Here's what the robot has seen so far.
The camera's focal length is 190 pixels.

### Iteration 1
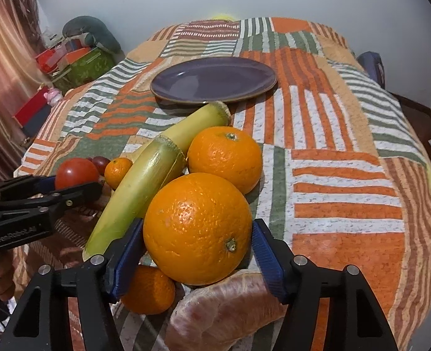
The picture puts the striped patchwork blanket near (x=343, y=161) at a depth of 16.5 cm.
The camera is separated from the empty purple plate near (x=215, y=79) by 28.7 cm.
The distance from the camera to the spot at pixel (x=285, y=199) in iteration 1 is 15.2 cm.

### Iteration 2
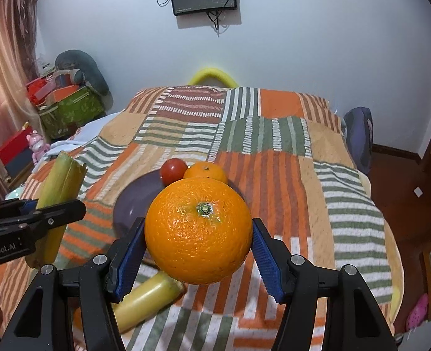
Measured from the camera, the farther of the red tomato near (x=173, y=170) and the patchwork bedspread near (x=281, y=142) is the patchwork bedspread.
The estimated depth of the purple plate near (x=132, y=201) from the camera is 27.6 cm.
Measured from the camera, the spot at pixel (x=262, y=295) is 18.6 cm away.

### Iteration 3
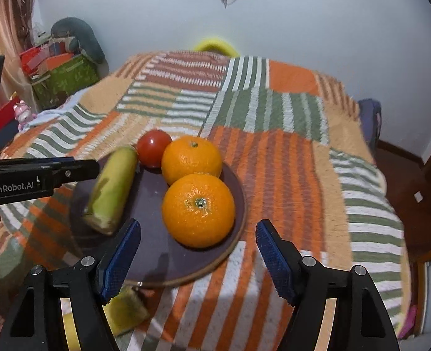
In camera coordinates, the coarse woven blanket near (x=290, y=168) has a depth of 24.4 cm.
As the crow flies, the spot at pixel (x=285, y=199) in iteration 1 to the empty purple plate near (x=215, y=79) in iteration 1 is 22.9 cm.
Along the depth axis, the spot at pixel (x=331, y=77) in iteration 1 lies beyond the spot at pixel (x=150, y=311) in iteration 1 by 16.7 cm.

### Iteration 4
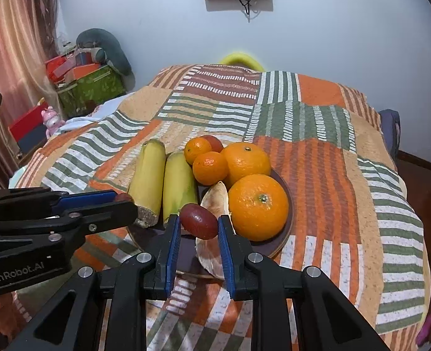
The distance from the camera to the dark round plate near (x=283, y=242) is 17.1 cm.
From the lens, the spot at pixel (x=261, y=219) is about 16.1 cm away.
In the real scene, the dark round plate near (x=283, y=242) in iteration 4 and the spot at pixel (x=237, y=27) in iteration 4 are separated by 123.7 cm, point to point.
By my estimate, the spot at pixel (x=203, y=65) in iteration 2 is 115.0 cm from the camera.
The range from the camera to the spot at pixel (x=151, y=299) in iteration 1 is 9.0 cm.
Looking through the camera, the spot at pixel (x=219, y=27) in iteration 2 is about 95.6 cm away.
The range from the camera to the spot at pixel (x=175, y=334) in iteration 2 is 15.2 cm.
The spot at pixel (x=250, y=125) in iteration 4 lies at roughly 35.8 cm from the camera.
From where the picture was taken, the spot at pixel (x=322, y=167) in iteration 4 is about 25.8 cm away.
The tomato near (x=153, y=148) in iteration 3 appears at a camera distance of 21.5 cm.
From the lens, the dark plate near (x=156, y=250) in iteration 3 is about 16.2 cm away.
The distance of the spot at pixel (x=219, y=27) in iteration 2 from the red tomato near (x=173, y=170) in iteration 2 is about 113.2 cm.
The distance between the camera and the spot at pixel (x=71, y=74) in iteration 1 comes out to 101.7 cm.
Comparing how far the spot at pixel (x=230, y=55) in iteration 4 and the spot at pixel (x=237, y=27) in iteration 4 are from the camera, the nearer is the spot at pixel (x=237, y=27) in iteration 4.
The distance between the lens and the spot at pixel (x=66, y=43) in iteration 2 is 102.9 cm.
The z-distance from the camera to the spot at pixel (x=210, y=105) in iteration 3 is 35.0 cm.
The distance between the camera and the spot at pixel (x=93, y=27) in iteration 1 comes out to 95.0 cm.
